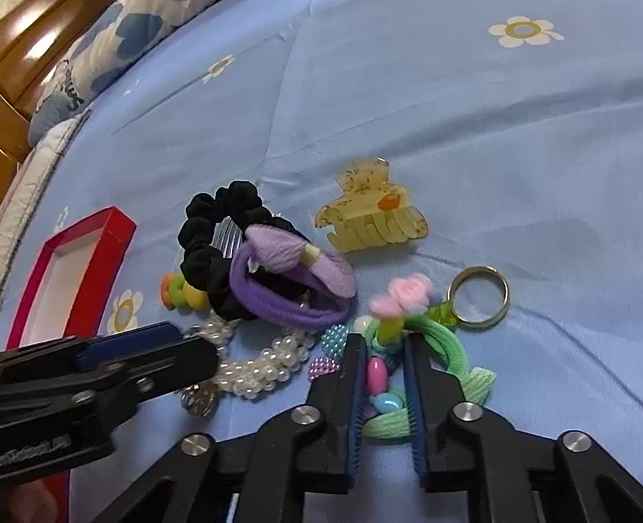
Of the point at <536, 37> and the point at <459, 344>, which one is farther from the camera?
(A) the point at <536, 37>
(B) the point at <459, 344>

A

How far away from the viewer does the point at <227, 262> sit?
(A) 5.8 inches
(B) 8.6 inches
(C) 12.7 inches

A

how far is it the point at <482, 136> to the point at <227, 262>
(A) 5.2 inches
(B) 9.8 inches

A

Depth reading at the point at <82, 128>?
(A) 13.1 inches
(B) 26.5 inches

B

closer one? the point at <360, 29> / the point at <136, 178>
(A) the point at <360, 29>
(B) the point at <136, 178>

A

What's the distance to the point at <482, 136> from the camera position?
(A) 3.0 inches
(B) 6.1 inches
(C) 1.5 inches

B

